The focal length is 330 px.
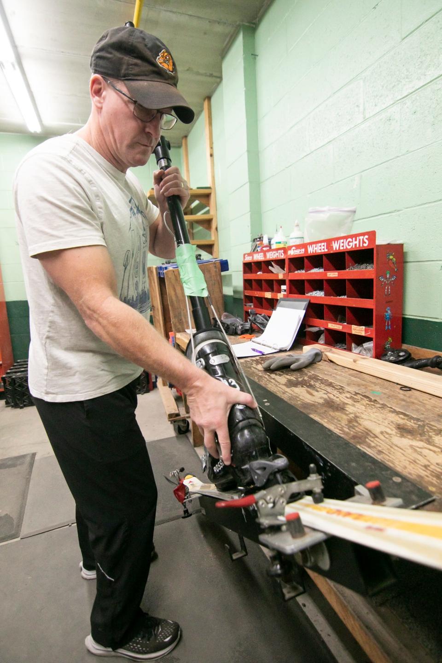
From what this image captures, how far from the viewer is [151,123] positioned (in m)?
0.83

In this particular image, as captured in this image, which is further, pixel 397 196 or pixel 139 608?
pixel 397 196

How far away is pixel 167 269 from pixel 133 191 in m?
1.46

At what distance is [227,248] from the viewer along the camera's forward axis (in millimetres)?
3365

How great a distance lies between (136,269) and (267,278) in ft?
3.86

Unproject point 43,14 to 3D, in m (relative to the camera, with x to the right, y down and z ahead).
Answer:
(-1.18, -2.10, 2.19)

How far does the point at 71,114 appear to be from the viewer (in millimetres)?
3619

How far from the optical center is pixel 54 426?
2.76ft

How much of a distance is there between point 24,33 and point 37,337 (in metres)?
2.78

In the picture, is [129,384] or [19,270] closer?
[129,384]

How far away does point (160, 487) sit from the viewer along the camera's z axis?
1.83m

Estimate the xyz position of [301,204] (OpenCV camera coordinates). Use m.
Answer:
(0.50, -0.79, 2.05)

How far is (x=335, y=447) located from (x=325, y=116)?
1746 millimetres

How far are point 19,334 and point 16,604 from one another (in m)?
3.57

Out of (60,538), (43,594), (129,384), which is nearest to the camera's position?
(129,384)

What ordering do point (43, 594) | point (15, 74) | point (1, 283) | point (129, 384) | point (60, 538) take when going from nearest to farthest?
point (129, 384), point (43, 594), point (60, 538), point (15, 74), point (1, 283)

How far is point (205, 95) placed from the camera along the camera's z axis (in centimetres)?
328

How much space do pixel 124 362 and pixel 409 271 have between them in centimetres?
118

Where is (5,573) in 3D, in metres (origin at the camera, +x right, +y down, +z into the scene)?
(-0.89, 1.00, 1.36)

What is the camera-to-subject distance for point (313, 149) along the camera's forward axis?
1.86 meters

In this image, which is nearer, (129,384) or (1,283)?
(129,384)

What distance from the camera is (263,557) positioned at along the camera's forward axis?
1360 millimetres

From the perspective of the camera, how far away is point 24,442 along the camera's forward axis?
2.54 metres
